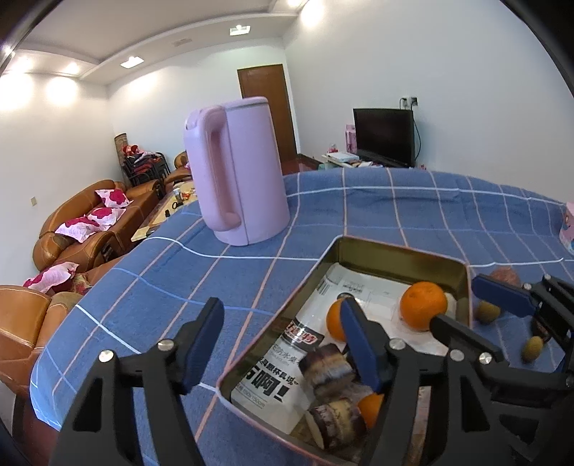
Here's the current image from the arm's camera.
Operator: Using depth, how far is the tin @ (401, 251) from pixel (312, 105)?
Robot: 346.9 cm
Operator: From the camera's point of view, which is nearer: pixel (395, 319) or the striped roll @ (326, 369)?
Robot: the striped roll @ (326, 369)
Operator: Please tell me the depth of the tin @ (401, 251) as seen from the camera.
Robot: 19.8 cm
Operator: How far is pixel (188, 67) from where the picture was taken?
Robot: 276.3 cm
